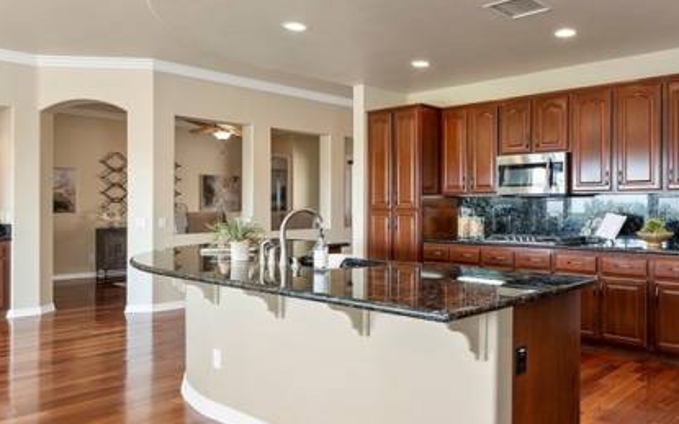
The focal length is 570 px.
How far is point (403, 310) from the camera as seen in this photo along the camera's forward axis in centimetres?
195

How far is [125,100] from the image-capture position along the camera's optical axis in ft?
23.1

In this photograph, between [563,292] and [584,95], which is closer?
[563,292]

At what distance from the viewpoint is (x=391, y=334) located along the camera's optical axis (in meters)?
2.46

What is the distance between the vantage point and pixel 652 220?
4.53 meters

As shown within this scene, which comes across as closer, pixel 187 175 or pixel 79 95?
pixel 79 95

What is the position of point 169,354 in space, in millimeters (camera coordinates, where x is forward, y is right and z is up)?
(5156, -1333, -1173)

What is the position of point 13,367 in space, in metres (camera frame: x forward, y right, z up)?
(4.96, -2.36, -1.17)

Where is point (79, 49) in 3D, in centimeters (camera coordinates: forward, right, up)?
(666, -259, 169)

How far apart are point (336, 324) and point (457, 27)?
8.42 ft

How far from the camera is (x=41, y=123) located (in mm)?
7187

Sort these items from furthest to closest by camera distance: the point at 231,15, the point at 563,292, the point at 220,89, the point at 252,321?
1. the point at 220,89
2. the point at 231,15
3. the point at 252,321
4. the point at 563,292

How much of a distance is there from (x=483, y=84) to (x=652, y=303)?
3008mm

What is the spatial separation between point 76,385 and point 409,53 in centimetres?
356

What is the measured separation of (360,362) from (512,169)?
339cm

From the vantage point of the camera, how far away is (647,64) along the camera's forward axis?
15.2ft

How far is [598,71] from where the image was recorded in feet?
16.4

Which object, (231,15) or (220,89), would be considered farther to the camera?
(220,89)

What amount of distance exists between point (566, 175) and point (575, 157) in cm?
18

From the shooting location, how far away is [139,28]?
5699 mm

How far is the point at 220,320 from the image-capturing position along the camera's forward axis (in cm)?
356

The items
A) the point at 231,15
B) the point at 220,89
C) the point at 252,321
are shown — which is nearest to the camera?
the point at 252,321

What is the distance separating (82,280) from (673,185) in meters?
8.83
